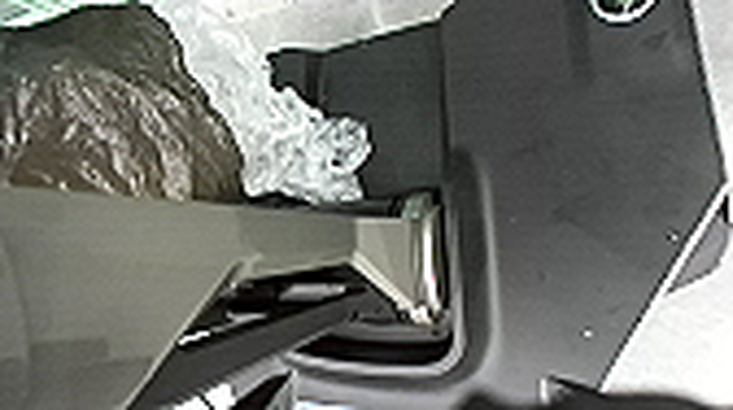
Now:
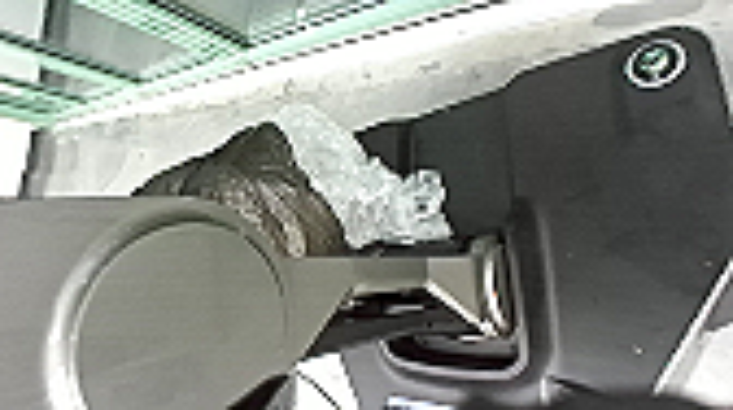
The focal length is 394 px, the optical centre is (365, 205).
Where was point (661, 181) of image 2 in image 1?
[622, 134]
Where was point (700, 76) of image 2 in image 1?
[670, 13]
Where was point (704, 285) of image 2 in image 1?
[665, 261]
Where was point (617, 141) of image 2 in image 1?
[575, 85]
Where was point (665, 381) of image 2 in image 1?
[623, 373]
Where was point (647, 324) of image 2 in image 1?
[599, 305]
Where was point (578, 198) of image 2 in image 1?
[526, 152]
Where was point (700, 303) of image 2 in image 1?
[659, 278]
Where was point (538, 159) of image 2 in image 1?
[482, 102]
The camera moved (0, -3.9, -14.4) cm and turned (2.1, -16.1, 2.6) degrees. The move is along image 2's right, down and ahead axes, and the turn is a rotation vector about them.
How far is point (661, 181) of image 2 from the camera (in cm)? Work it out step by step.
Same point in image 1: (622, 134)
Lens distortion: small
Corrected for the turn = (622, 134) rotated by (-2.1, 16.1, -2.6) degrees = (814, 114)
Shift in x = 814 - 661 = 153 px
Pixels from centre = 814 - 365 = 449 px
Depth = (focal length * move right - pixels from centre * move ahead) / shift = (394 * 0 - 449 * (-14.4)) / 153 = (0 - (-6465.6)) / 153 = 6465.6 / 153 = 42.3 cm
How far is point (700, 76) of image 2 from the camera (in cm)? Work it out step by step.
Same point in image 1: (670, 13)
Lens distortion: small
Corrected for the turn = (670, 13) rotated by (-2.1, 16.1, -2.6) degrees = (880, -49)
Shift in x = 880 - 700 = 180 px
Pixels from centre = 880 - 365 = 515 px
Depth = (focal length * move right - pixels from centre * move ahead) / shift = (394 * 0 - 515 * (-14.4)) / 180 = (0 - (-7416)) / 180 = 7416 / 180 = 41.2 cm
